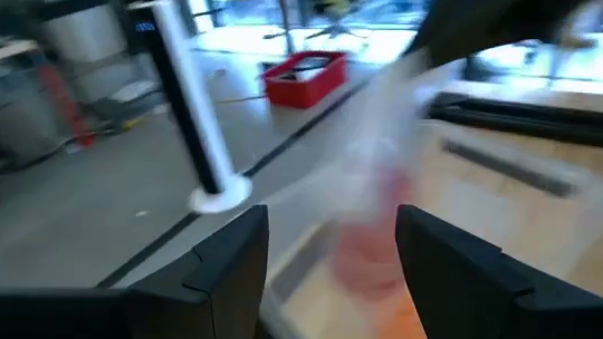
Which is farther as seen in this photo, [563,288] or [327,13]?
[327,13]

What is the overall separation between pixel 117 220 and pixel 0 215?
869 millimetres

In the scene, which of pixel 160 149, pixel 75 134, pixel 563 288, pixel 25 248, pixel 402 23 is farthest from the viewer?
pixel 402 23

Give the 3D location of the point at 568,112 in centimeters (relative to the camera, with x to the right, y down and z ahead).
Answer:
(43.6, -9.4, 59.5)

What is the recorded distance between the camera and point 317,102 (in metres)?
2.507

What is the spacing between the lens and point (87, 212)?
194.2cm

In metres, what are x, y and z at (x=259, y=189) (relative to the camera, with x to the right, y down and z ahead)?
(-0.210, 0.096, 1.796)

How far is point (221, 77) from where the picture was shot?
337.6 centimetres

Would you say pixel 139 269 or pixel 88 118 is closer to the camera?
pixel 139 269

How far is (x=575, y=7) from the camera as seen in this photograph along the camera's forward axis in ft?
0.525

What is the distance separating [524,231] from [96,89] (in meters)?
3.632

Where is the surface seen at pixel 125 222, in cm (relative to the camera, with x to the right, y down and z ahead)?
(-89.3, 26.8, 180.3)

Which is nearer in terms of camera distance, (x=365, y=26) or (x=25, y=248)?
(x=25, y=248)

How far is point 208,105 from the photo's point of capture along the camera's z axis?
1543 mm

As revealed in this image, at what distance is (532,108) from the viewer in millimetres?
620

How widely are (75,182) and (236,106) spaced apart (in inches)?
47.01

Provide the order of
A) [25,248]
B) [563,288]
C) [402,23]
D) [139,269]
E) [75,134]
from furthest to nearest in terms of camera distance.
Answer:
[402,23]
[75,134]
[25,248]
[139,269]
[563,288]

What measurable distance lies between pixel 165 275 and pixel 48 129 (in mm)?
3402

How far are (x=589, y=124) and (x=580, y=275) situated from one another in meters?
0.301

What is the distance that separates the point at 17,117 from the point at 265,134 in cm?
204.4

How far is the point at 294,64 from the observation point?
8.944 ft

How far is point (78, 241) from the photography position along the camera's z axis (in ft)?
5.720

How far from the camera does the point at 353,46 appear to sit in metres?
3.274
